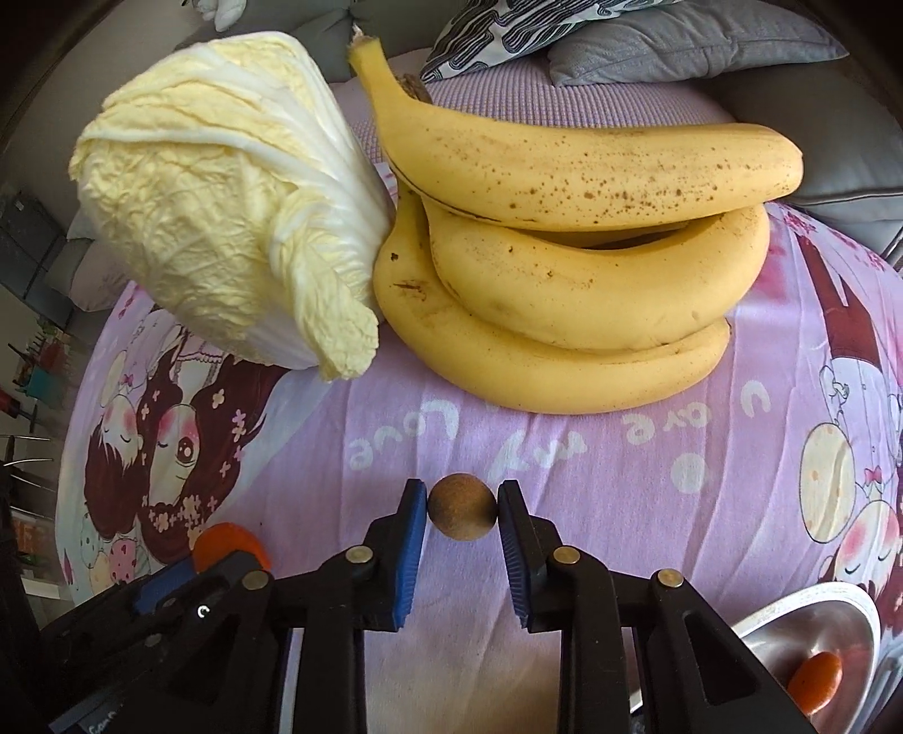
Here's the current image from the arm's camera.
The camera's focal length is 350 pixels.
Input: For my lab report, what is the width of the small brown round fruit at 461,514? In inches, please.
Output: approx. 1.0 in
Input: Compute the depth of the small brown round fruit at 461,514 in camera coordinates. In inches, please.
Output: approx. 4.5 in
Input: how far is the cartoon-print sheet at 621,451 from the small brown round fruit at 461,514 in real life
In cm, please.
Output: approx. 7.5 cm
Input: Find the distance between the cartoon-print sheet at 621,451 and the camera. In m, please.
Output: approx. 0.138 m
